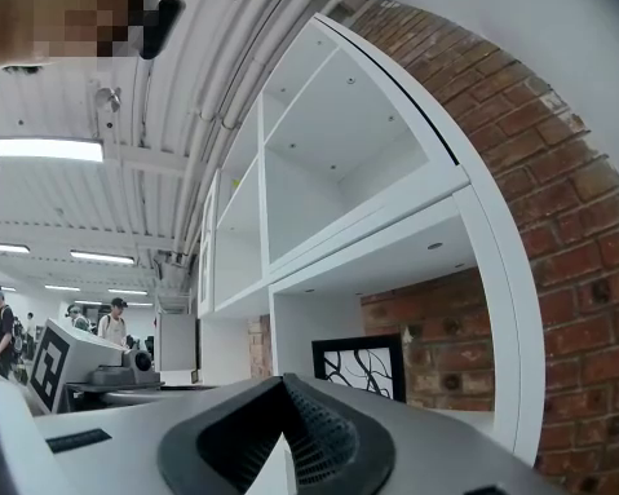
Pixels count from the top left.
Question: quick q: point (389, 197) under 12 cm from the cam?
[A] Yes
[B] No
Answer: B

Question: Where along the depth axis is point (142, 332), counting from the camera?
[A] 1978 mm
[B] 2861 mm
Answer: B

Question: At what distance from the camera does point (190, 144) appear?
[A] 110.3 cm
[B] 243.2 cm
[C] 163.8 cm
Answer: C

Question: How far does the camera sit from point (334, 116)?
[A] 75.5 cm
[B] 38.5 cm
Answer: B

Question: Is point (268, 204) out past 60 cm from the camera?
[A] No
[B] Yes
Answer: A

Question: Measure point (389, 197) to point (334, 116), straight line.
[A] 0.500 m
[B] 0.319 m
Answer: B

